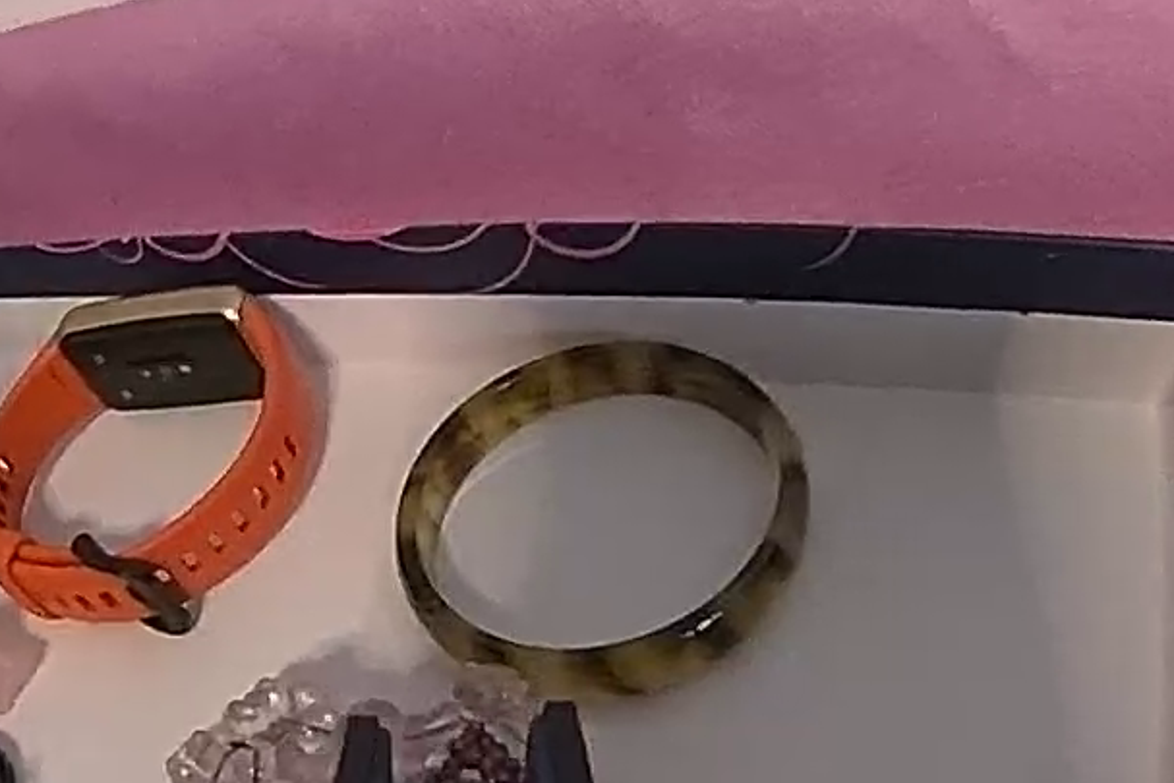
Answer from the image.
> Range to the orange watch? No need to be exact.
21 centimeters.
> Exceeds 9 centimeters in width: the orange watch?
No.
